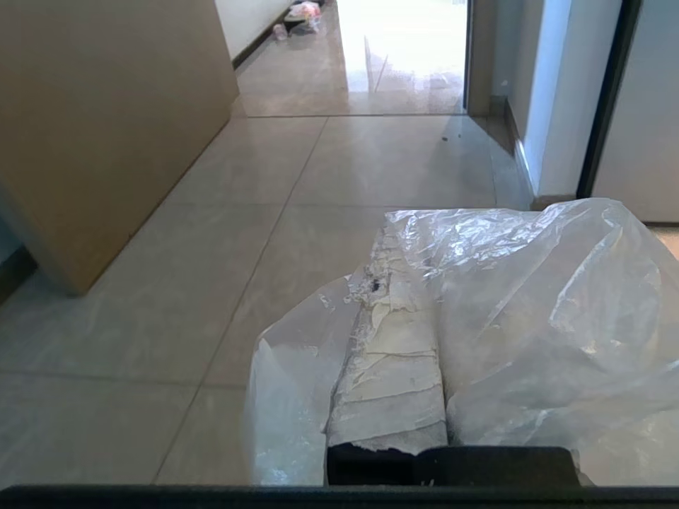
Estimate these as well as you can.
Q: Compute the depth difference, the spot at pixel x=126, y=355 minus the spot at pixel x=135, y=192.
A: -32.8 cm
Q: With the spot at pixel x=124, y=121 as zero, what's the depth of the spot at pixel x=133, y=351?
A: -27.7 cm
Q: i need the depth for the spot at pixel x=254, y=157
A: 162.2 cm
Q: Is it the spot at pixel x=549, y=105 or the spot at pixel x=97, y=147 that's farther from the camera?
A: The spot at pixel x=97, y=147
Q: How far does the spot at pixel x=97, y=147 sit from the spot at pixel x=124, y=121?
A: 12.9 cm
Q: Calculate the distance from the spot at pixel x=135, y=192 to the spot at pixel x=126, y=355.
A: 52.0 cm
